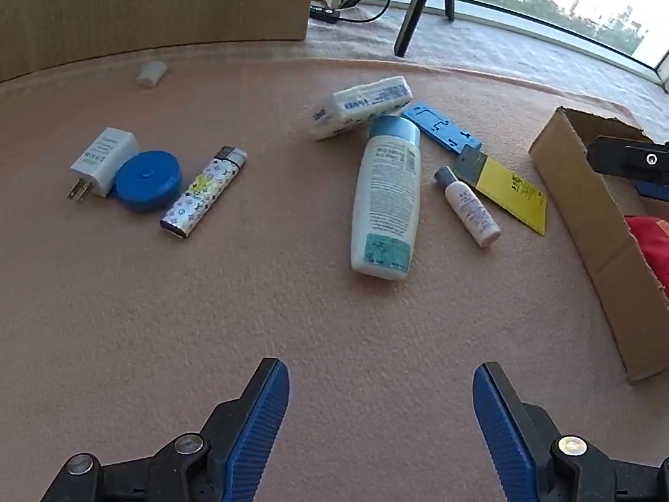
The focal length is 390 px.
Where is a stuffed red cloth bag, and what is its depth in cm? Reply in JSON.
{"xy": [665, 245], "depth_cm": 30.1}
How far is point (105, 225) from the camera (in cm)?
22.3
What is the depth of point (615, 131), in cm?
37.3
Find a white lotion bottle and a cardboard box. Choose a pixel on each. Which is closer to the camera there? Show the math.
White lotion bottle: pixel (384, 228), depth ≈ 25.1 cm
Cardboard box: pixel (594, 202), depth ≈ 29.4 cm
Depths: 25.1 < 29.4
Answer: white lotion bottle
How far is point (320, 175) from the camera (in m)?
0.29
